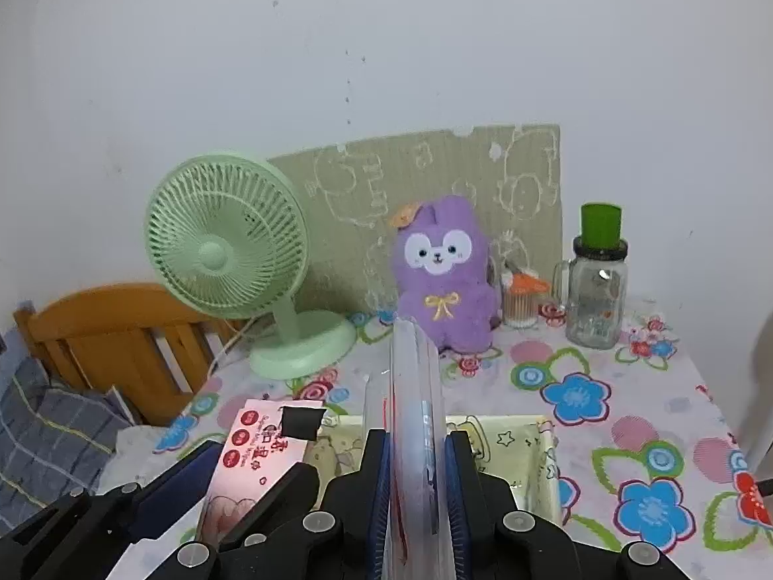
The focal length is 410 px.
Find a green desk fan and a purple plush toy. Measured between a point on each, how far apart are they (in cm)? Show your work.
Green desk fan: pixel (226, 238), depth ~ 40.6 cm
Purple plush toy: pixel (443, 247), depth ~ 53.1 cm
Offset in the image plane ~ 24.6 cm
Depth offset = 53.1 - 40.6 = 12.5 cm
Straight-line distance = sqrt(offset in the image plane**2 + depth offset**2) = sqrt(24.6**2 + 12.5**2) = 27.6 cm
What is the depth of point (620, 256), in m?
0.44
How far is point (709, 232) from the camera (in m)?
0.53
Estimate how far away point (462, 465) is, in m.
0.10
